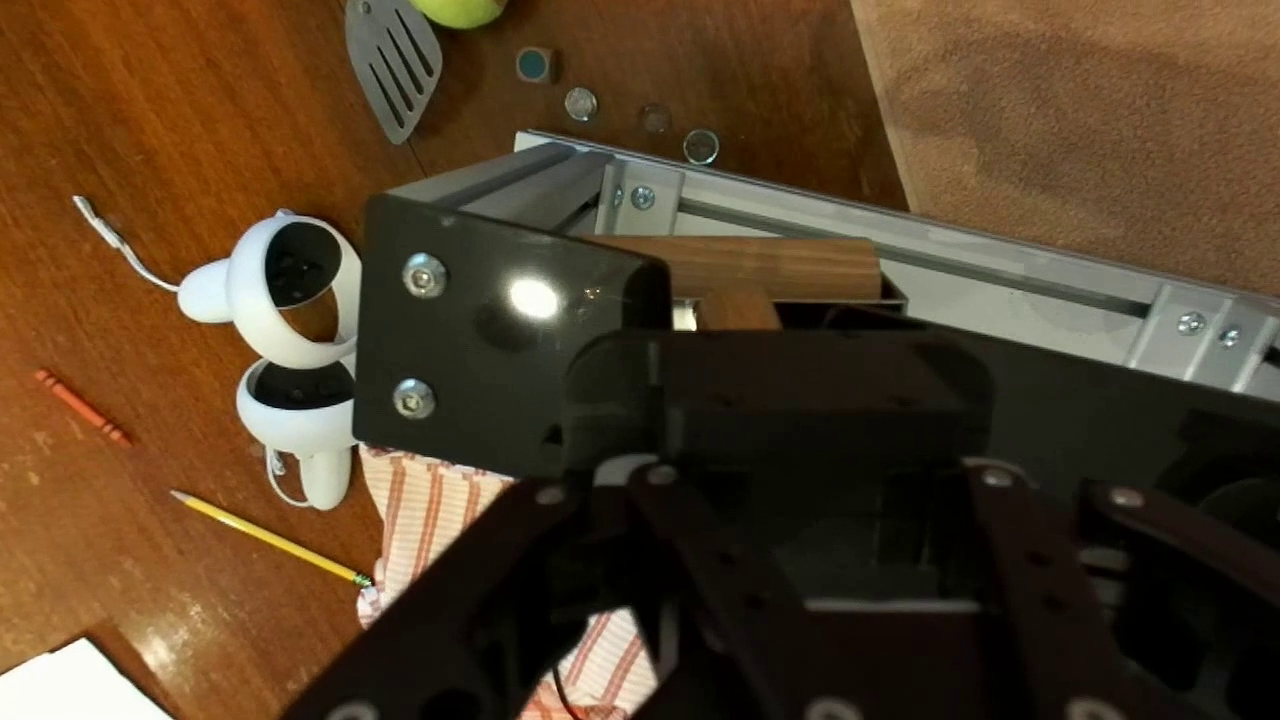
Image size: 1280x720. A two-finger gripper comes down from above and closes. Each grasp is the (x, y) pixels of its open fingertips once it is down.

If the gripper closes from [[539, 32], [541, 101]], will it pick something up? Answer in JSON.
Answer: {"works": true}

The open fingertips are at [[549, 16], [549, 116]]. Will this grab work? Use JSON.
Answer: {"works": true}

